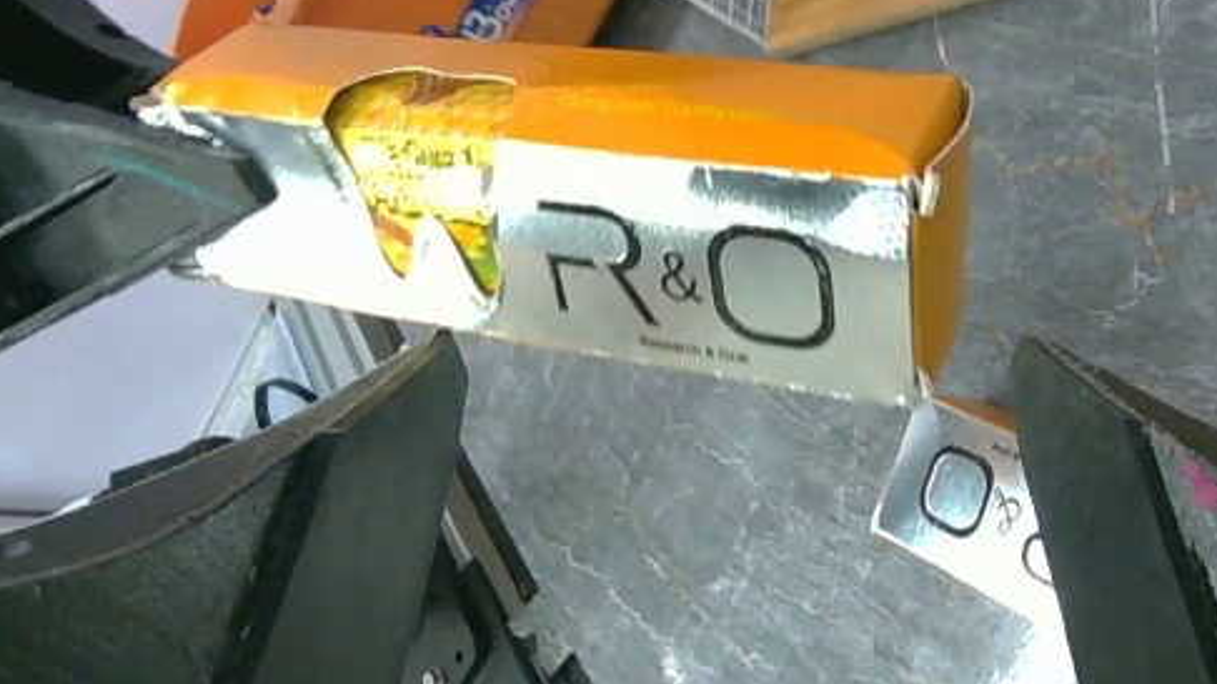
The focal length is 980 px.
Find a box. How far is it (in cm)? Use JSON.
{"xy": [739, 219], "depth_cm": 17.2}
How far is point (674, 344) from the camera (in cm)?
19.3
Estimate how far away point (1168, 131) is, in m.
0.324
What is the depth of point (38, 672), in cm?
6.0
